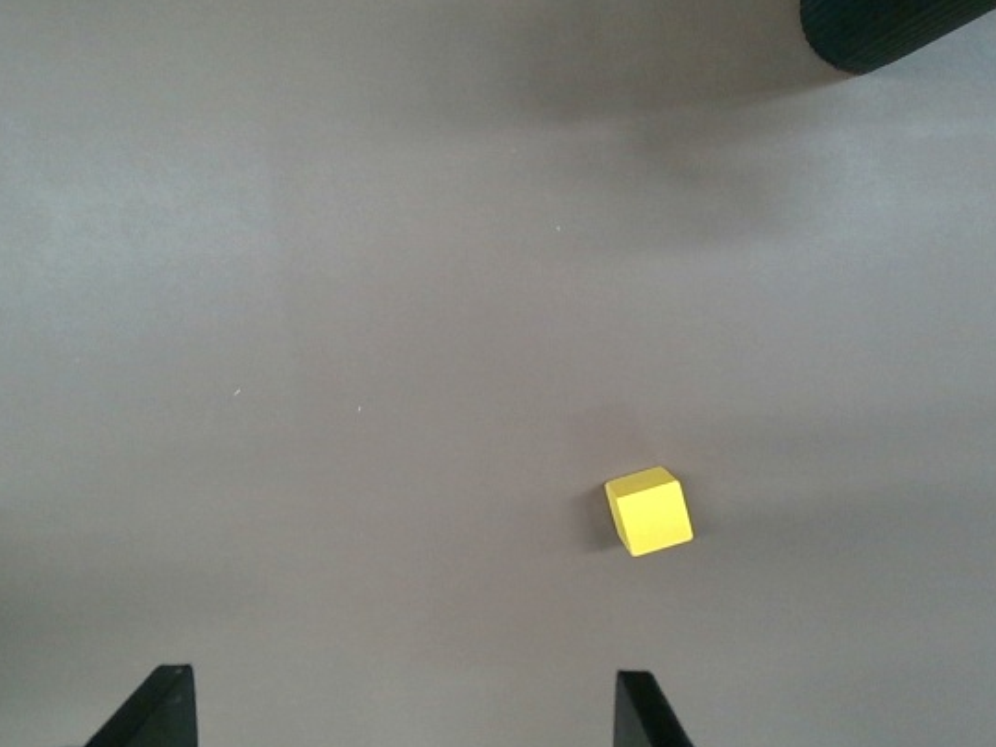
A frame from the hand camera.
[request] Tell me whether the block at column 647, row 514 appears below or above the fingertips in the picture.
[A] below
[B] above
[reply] [B]
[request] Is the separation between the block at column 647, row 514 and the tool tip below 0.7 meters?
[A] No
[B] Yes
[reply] [B]
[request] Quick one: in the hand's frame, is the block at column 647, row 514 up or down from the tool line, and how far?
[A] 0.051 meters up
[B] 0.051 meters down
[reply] [B]
